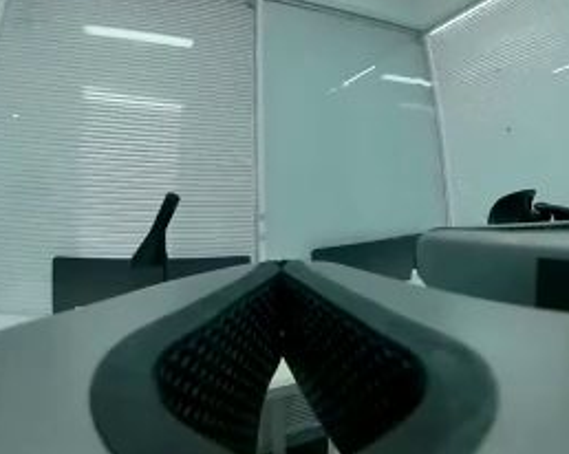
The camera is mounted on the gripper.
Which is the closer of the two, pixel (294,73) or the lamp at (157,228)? the lamp at (157,228)
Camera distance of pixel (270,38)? around 1.48 m
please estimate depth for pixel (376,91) around 1.77 m
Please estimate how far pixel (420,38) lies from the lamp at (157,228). around 2.04 m
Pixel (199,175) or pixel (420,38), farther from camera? pixel (420,38)
